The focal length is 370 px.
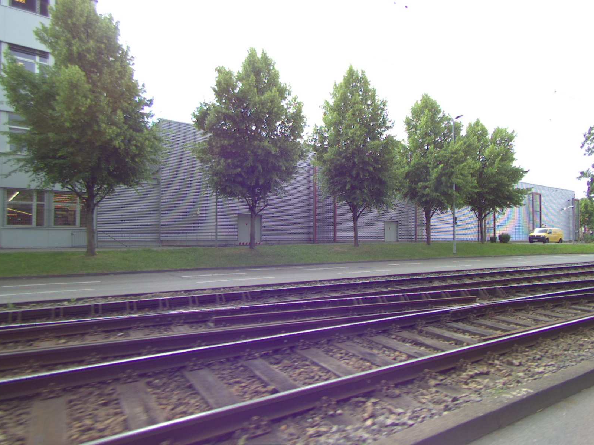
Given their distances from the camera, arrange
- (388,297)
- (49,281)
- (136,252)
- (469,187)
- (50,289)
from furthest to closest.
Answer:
(469,187) > (136,252) > (49,281) > (50,289) > (388,297)

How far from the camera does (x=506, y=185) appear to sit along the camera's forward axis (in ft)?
120

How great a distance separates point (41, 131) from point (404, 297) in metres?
17.8

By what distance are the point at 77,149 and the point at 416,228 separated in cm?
3719

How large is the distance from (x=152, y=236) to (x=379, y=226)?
24210mm

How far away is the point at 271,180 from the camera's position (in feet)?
71.1

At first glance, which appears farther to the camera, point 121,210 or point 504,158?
point 504,158

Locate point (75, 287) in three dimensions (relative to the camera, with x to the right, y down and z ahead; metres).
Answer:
(-6.19, 1.76, 9.86)

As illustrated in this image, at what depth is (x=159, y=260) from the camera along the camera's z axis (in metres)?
18.6

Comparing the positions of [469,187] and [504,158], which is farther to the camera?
[504,158]

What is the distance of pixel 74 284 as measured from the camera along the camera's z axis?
10925 mm

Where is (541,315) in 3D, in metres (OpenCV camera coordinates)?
(4.31, 1.57, 6.68)

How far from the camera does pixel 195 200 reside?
92.9 ft

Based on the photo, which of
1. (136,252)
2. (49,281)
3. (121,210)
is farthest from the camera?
(121,210)

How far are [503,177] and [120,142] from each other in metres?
37.1

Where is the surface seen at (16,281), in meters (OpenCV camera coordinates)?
(-9.85, 2.00, 12.31)

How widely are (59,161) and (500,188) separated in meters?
37.0

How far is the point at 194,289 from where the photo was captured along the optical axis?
27.6 ft

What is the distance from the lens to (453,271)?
1366 centimetres

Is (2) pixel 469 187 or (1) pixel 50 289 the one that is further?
(2) pixel 469 187

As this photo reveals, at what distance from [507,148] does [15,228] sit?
141ft

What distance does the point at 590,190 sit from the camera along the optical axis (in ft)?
147

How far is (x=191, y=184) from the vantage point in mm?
28151
